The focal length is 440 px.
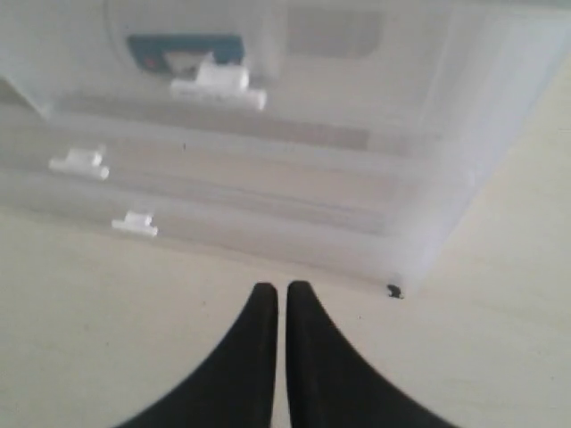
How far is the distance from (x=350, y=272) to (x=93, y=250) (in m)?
0.179

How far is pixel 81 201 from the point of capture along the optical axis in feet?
0.999

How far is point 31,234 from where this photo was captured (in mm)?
321

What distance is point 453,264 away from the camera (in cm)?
27.9

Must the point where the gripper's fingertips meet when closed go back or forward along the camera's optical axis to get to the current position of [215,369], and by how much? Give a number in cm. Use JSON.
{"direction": "back", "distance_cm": 4.5}

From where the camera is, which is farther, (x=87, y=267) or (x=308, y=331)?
(x=87, y=267)

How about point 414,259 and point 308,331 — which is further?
point 414,259

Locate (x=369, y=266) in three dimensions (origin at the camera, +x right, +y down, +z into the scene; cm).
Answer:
(5.3, 4.4, 27.4)

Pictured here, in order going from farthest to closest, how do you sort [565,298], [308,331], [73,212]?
[73,212]
[565,298]
[308,331]

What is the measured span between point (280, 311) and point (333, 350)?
20 mm

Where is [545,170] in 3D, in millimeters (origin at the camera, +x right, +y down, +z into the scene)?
(178, -16, 303)

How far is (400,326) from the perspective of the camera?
0.868 ft

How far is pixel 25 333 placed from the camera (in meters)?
0.286

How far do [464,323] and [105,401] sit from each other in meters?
0.217

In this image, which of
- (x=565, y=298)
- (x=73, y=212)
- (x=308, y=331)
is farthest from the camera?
(x=73, y=212)

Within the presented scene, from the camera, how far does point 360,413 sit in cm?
6.2

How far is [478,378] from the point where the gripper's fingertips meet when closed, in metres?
0.182

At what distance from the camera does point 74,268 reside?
305mm

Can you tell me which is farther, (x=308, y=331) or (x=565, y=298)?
(x=565, y=298)

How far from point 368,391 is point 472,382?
0.214 m

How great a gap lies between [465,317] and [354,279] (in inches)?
2.66

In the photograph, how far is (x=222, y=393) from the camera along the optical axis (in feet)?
0.220

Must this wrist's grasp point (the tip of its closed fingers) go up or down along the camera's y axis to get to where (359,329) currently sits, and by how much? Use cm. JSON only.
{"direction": "down", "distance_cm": 4.9}

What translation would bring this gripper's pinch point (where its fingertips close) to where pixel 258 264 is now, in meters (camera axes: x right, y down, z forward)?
(-0.017, 0.014, 0.171)

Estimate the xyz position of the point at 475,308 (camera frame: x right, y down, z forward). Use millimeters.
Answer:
(115, 68, 265)

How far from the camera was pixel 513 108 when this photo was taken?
0.321 metres

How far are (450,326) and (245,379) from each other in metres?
0.222
